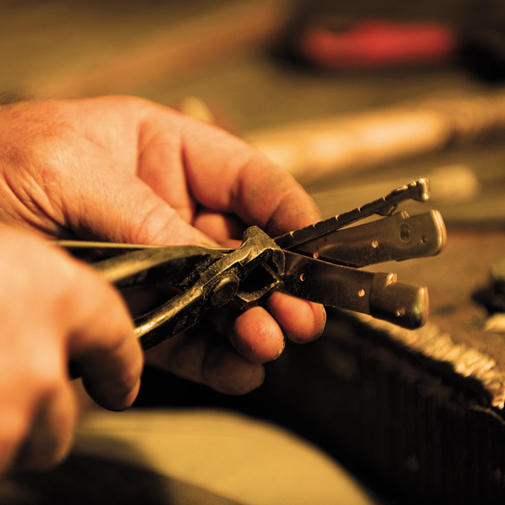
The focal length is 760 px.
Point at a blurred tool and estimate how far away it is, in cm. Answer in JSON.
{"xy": [374, 43], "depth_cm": 46.8}
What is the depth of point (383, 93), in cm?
45.9
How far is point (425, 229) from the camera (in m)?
0.17
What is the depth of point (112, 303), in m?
0.14
